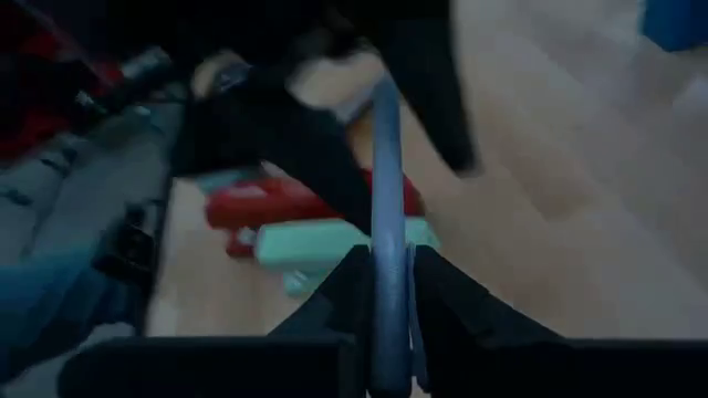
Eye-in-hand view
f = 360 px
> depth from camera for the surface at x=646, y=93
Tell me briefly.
The camera is 258mm from the surface at x=646, y=93.
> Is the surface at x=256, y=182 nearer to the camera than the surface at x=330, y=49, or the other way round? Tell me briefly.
The surface at x=330, y=49 is nearer the lens.
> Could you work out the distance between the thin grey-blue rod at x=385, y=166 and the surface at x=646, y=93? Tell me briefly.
Straight line: 250mm.
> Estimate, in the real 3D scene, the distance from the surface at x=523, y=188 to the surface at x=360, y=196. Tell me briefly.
That's roughly 156mm.
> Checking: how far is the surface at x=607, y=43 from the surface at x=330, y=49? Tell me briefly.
Around 272mm.
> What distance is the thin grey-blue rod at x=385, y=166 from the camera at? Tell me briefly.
About 124mm.
